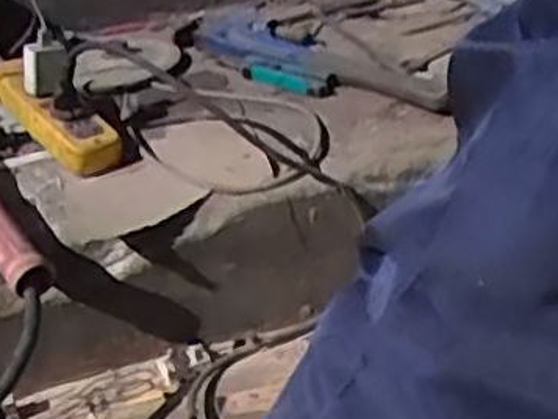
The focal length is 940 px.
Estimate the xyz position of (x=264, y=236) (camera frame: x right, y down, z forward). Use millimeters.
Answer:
(-13, 26, 894)

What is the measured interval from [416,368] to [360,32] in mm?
902

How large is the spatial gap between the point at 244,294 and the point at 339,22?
1.487ft

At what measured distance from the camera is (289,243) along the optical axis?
90.9cm

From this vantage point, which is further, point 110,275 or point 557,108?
point 110,275

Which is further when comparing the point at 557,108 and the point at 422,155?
the point at 422,155

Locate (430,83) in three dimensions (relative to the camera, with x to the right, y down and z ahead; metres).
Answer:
(0.166, -0.138, 1.023)

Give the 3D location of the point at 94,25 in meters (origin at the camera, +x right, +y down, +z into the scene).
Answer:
(-0.246, -0.245, 1.272)

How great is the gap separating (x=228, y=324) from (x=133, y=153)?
0.20 metres

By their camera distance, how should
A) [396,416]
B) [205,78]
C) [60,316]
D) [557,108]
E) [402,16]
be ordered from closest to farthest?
[557,108] < [396,416] < [60,316] < [205,78] < [402,16]

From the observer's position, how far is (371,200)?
3.067 feet

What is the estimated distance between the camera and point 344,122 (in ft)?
3.21

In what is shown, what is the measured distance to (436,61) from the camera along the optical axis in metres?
1.08

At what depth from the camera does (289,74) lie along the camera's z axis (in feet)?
3.49

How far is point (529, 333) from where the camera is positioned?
0.30 meters

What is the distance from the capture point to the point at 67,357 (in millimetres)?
889

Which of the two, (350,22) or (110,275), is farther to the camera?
(350,22)

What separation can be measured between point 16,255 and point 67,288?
7.2 centimetres

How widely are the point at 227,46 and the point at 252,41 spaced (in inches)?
1.50

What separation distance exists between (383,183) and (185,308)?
23.0 cm

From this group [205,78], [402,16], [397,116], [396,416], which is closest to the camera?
[396,416]

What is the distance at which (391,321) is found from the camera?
1.069ft

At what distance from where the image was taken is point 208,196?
2.894 feet
